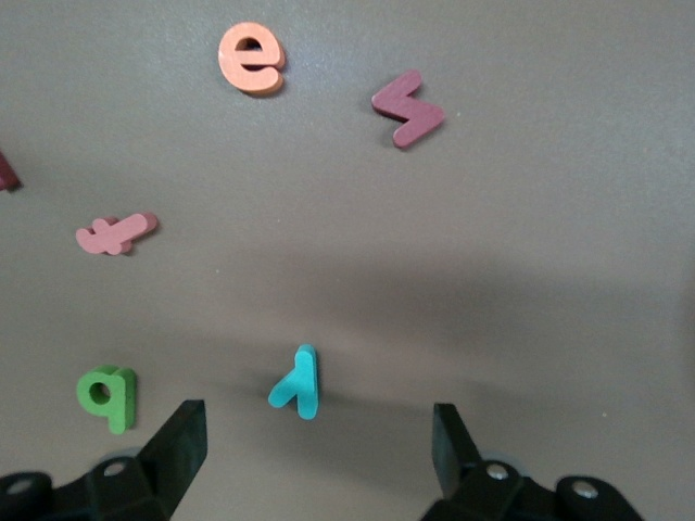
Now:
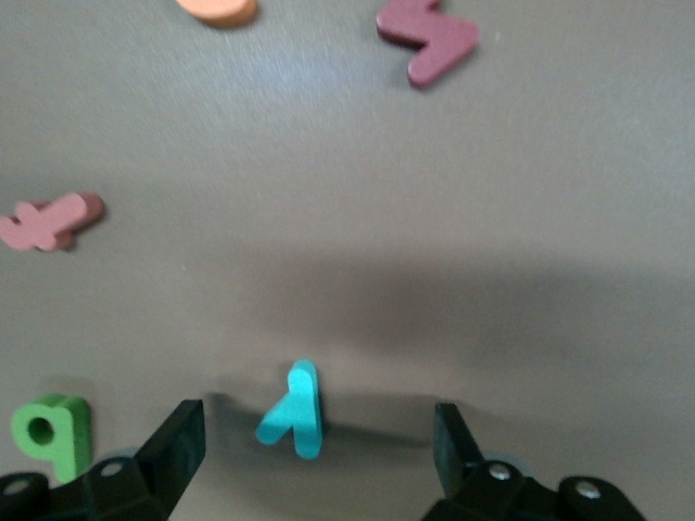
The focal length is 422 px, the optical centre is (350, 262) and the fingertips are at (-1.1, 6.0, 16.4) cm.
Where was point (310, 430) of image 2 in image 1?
[310, 398]
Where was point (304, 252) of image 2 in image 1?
[311, 263]
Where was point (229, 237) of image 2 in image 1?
[253, 249]
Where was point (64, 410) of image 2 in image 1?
[119, 377]
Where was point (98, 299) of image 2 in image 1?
[149, 292]
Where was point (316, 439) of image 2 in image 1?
[314, 405]
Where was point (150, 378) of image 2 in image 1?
[187, 355]
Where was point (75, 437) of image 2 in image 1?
[126, 399]
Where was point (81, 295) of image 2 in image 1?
[136, 290]
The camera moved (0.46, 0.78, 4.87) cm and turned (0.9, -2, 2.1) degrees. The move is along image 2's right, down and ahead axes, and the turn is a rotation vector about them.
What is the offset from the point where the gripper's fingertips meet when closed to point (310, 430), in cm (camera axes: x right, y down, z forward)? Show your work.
Same point in image 1: (310, 398)
Lens distortion: small
Corrected for the turn = (310, 398) rotated by (-0.9, 2, -2.1) degrees = (330, 406)
Disparity in y = 406 - 430 = -24 px
Pixels from centre = 406 - 262 = 144 px
Depth = (focal length × move down - pixels from centre × move ahead) / disparity = (422 × 0.78 - 144 × 4.87) / (-24) = (329.16 - 701.28) / (-24) = -372.12 / (-24) = 15.5 cm
Right of the camera = (x - centre x) × depth / focal length = (310 - 350) × 15.5 / 422 = -1.5 cm
Down from the camera = (y - centre y) × depth / focal length = (430 - 262) × 15.5 / 422 = 6.2 cm
From the fingertips = (right, down, depth) - fingertips = (-1.5, 6.2, 15.5) - (-1.1, 6.0, 16.4) = (-0.4, 0.2, -0.9) cm
Between the fingers? yes
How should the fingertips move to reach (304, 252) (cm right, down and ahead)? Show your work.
Same point in image 1: (311, 263)
Lens distortion: small
Corrected for the turn = (311, 263) rotated by (-0.9, 2, -2.1) degrees = (326, 271)
Disparity in x = 326 - 304 = 22 px
Pixels from centre = 326 - 350 = -24 px
Depth = (focal length × move right - pixels from centre × move ahead) / disparity = (422 × 0.46 - (-24) × 4.87) / 22 = (194.12 - (-116.88)) / 22 = 311 / 22 = 14.1 cm
Right of the camera = (x - centre x) × depth / focal length = (304 - 350) × 14.1 / 422 = -1.5 cm
Down from the camera = (y - centre y) × depth / focal length = (252 - 262) × 14.1 / 422 = -0.3 cm
From the fingertips = (right, down, depth) - fingertips = (-1.5, -0.3, 14.1) - (-1.1, 6.0, 16.4) = (-0.4, -6.3, -2.3) cm
Between the fingers? no
